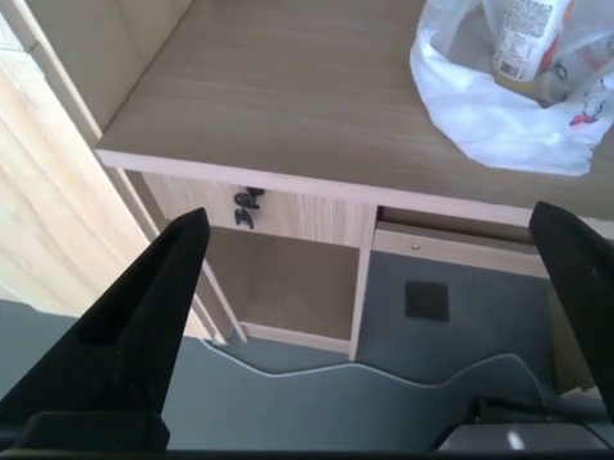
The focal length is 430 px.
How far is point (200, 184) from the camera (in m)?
0.512
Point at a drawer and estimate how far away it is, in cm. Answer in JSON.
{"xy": [298, 216], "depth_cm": 53.6}
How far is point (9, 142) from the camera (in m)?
0.497
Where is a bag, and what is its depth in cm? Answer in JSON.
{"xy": [514, 134], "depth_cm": 41.5}
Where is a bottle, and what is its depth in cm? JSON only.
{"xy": [523, 51], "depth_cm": 48.9}
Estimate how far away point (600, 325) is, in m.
0.098
